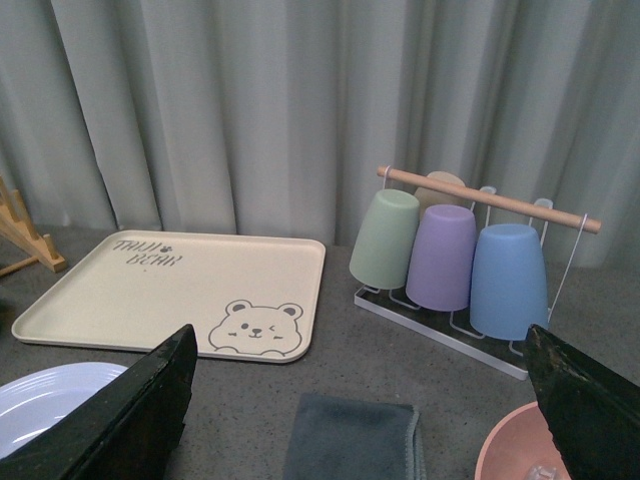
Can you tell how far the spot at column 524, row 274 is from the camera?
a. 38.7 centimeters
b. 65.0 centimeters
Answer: a.
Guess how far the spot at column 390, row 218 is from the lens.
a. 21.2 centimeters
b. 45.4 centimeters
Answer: b.
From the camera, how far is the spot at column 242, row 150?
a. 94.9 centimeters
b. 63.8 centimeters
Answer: b.
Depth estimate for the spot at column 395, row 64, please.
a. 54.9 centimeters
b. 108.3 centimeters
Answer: a.
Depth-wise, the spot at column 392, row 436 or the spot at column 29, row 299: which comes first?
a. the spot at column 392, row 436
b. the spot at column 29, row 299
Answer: a.
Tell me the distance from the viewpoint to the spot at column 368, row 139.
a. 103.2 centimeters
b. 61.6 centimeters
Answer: b.
